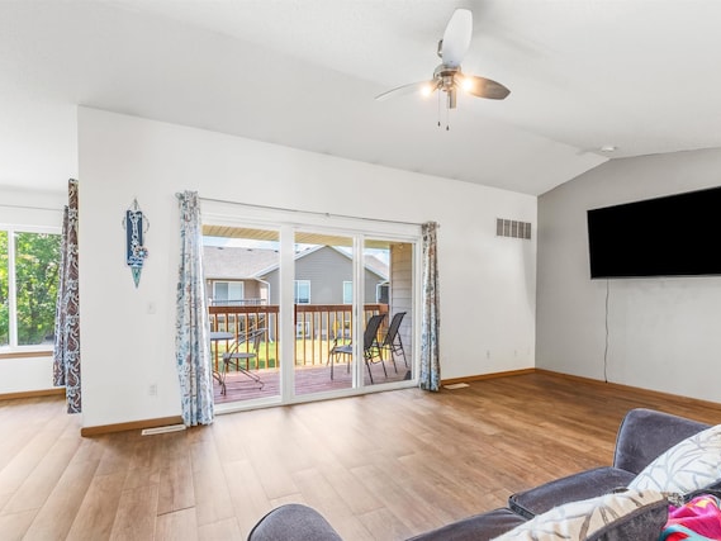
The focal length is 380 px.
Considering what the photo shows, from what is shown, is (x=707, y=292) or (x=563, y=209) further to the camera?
(x=563, y=209)

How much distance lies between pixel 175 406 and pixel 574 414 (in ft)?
13.2

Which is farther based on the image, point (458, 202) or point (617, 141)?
point (458, 202)

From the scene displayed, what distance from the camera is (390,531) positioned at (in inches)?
80.4

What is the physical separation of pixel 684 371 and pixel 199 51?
5.91m

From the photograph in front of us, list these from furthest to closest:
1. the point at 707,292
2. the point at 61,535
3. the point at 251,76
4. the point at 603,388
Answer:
the point at 603,388 → the point at 707,292 → the point at 251,76 → the point at 61,535

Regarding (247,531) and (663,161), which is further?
(663,161)

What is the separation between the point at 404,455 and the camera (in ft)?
9.69

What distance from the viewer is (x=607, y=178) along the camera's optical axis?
16.6ft

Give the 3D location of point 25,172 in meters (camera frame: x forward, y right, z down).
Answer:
(4.38, -3.79, -1.11)

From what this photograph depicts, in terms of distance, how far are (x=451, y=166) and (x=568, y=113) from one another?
1576 mm

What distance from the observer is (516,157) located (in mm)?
4752

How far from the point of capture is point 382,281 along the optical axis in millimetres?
4993

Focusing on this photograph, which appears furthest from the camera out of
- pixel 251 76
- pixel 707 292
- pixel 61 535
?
pixel 707 292

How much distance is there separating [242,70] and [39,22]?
3.99 ft

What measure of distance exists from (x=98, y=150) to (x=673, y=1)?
424 cm

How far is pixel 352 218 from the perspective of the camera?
179 inches

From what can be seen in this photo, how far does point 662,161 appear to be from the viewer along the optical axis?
14.8ft

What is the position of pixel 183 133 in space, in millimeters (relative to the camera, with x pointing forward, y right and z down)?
(3682, -1707, -1322)

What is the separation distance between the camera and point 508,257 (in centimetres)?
569

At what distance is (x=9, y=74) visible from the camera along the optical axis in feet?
9.12

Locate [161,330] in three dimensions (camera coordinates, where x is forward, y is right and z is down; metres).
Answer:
(3.60, -1.87, 0.56)

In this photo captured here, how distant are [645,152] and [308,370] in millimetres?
5139
